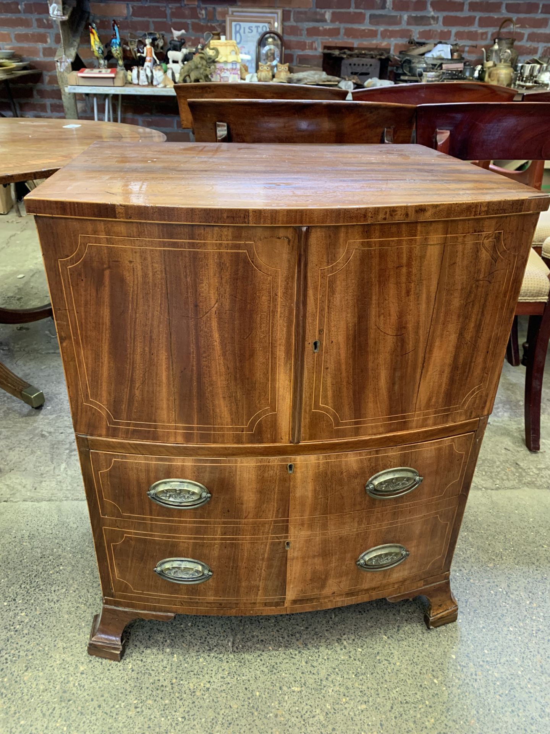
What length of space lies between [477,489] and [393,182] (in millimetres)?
1035

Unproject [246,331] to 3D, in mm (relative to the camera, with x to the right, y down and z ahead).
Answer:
(-42, -53, 832)

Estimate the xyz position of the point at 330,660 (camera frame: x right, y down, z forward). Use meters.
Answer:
(0.11, 0.59, 1.13)

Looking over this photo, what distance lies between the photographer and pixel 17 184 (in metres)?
3.82

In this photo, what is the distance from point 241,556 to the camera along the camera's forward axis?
1039 mm

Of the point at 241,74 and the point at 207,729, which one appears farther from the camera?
the point at 241,74

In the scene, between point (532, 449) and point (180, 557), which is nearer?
point (180, 557)

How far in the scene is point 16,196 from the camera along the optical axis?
3.93 meters

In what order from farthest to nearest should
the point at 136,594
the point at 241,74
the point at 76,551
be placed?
1. the point at 241,74
2. the point at 76,551
3. the point at 136,594

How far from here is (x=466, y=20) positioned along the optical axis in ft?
11.8

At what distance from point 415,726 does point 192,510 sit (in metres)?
0.57

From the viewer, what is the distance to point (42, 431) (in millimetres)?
1799

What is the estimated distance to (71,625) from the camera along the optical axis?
46.6 inches

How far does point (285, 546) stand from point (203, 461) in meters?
0.24

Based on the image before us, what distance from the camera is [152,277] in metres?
0.79

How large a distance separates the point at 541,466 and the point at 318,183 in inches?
49.3

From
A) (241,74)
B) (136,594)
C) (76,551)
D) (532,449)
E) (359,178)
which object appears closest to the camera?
(359,178)

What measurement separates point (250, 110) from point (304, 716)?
4.25ft

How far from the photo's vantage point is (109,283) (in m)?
0.79

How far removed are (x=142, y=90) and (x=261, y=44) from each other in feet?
2.79

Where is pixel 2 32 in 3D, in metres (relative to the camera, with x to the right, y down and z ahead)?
(-1.75, -2.14, 3.59)

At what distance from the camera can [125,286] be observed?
79 cm

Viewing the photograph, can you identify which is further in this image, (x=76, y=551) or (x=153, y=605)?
(x=76, y=551)
